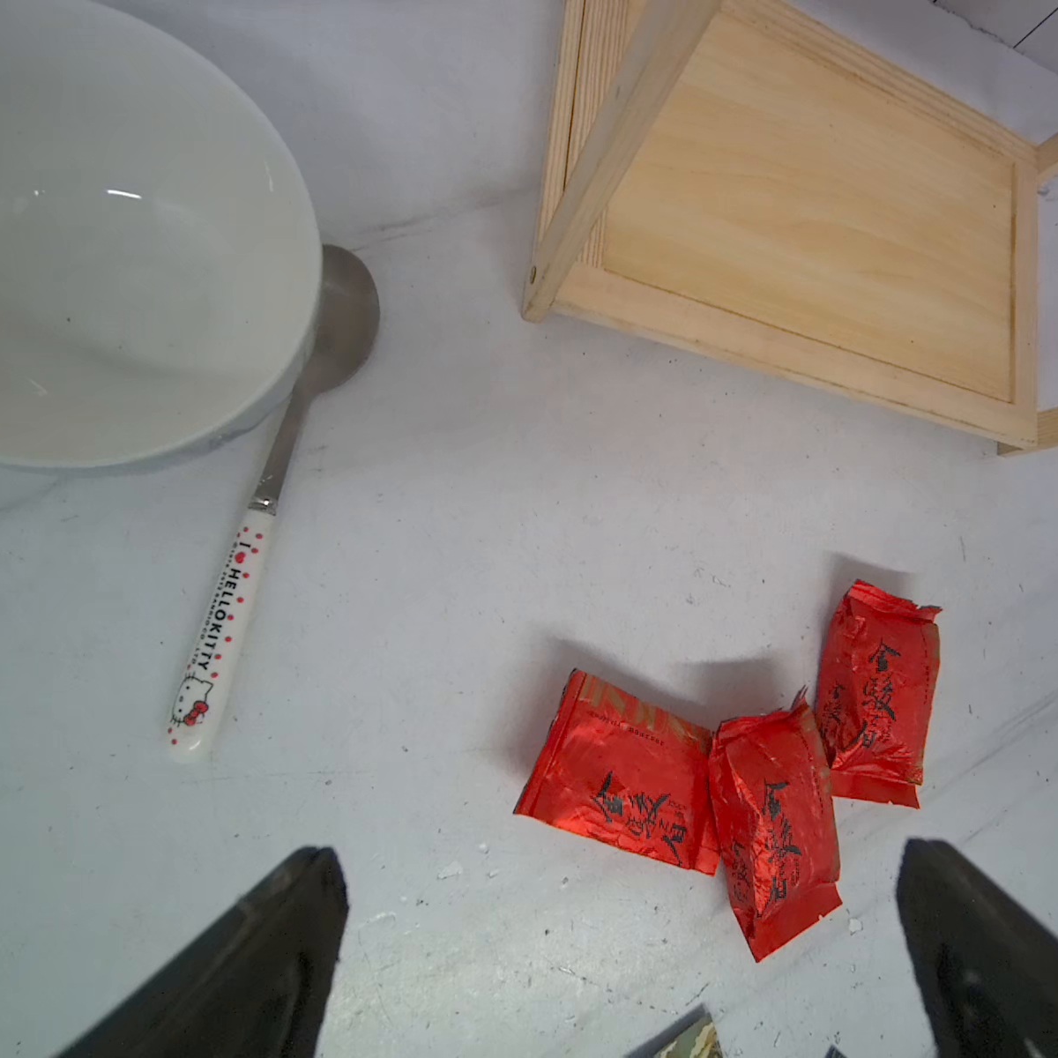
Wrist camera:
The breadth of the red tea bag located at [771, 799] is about 5.1 centimeters.
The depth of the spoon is 22.0 centimeters.
